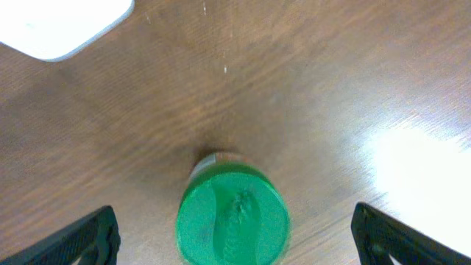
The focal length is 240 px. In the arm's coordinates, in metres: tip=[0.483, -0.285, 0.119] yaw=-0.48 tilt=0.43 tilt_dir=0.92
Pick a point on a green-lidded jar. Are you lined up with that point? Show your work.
Green-lidded jar: pixel (232, 231)
Going straight down, the gripper lands at: (229, 192)
Offset right in the picture ≈ 0.002 m
Offset up in the picture ≈ -0.021 m
Picture right, in the arm's axes = (cos(yaw), sin(yaw)) = (cos(-0.48), sin(-0.48)) = (0.887, -0.462)
Picture up, in the arm's axes = (-sin(yaw), cos(yaw)) = (0.462, 0.887)
Move = offset right × picture right + offset up × picture up = 0.002 × (0.887, -0.462) + (-0.021) × (0.462, 0.887) = (-0.008, -0.020) m
New position = tip + move = (0.483, -0.285) + (-0.008, -0.020) = (0.475, -0.305) m
Length of the move = √((-0.008)² + (-0.020)²) = 0.022 m
Lined up (within 0.02 m)? 0.022 ≥ 0.02, so no
